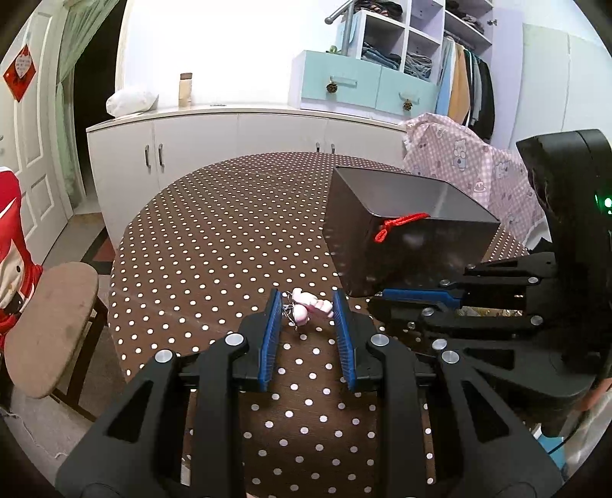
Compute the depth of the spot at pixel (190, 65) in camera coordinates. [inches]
37.6
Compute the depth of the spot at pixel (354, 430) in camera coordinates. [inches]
3.4
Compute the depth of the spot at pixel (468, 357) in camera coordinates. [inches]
2.4
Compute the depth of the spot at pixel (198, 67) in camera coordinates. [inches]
38.3
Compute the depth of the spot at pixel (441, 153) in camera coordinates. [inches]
34.7
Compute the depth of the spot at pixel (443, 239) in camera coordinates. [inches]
5.9
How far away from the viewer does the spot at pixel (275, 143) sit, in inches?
36.3
